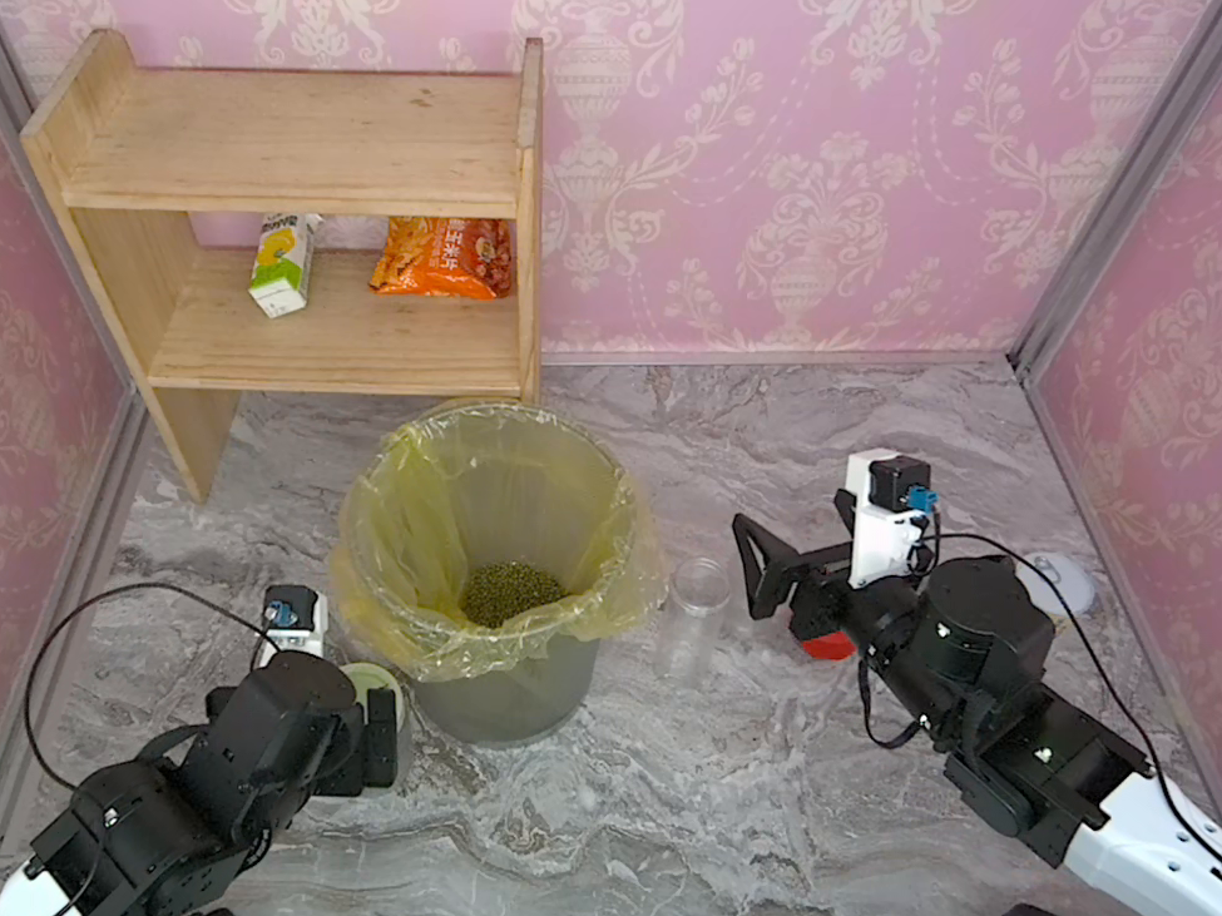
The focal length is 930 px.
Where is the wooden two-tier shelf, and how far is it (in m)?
(179, 317), 0.979 m
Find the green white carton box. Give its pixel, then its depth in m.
(280, 282), 0.942 m
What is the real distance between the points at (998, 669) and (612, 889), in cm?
43.7
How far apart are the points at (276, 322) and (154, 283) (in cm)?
12.2
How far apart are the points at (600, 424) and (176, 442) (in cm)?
49.9
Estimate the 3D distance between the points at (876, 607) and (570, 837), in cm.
38.3
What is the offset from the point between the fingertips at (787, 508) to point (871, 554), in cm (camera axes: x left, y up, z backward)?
-2.9, -2.5, 10.4
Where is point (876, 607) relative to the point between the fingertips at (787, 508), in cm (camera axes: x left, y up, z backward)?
-3.3, -6.1, 10.2
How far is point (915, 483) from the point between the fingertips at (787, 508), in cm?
14.2
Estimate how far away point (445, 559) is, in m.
0.896
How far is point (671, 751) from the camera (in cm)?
89.9
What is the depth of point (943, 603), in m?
0.544
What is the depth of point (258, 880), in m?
0.829
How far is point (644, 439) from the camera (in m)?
1.150
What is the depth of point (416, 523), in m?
0.847
